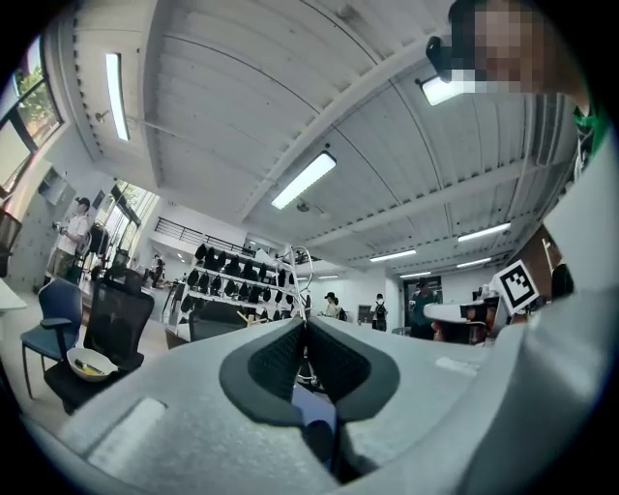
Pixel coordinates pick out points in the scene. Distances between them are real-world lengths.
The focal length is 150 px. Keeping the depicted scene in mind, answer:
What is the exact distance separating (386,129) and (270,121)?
1263 mm

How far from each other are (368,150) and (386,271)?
4.867 metres

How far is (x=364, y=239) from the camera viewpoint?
3.627 metres

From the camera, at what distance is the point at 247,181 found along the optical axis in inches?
86.44

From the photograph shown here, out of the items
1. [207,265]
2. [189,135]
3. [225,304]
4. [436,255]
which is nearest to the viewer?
[225,304]

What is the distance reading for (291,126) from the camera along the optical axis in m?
1.338

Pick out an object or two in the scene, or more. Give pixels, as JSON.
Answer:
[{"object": "glasses", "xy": [302, 275]}]

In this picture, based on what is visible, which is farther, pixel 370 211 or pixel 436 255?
pixel 436 255

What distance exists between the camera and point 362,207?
2513 mm

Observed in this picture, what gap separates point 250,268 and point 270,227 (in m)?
1.375

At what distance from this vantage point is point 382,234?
10.744 ft

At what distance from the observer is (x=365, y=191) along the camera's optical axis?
2.145 metres

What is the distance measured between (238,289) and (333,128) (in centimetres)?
286.6

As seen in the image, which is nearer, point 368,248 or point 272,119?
point 272,119

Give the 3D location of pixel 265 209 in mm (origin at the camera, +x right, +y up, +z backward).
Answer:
(-849, 749, -2909)

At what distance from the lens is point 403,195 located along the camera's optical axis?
6.793 ft

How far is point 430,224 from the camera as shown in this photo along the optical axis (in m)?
2.606

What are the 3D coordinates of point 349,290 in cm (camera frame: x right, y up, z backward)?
(176.5, -185.7, -573.9)
